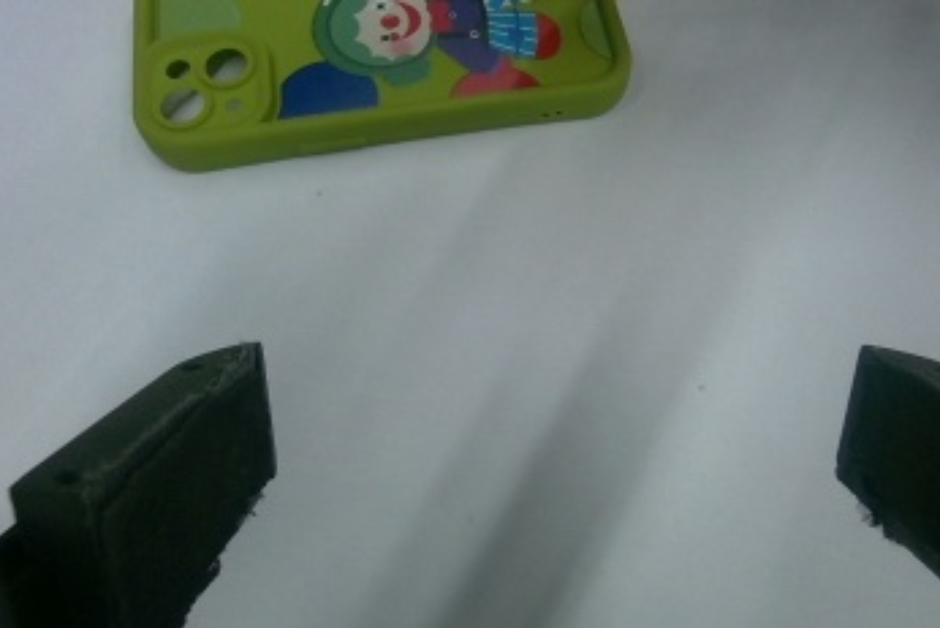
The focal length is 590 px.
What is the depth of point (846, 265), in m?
0.179
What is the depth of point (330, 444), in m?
0.157
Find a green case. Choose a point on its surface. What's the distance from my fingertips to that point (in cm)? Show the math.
Where the fingertips would meet: pixel (552, 365), depth ≈ 11.4 cm
Green case: pixel (376, 82), depth ≈ 17.8 cm
Forward = object depth - fingertip depth = 17.8 - 11.4 = 6.4 cm
Right of the fingertips ≈ -4.8 cm
Down from the fingertips ≈ -8.1 cm
Distance = √(forward² + right² + down²) = √(6.4² + (-4.8)² + (-8.1)²) = 11.4 cm
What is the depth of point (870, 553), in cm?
15.5
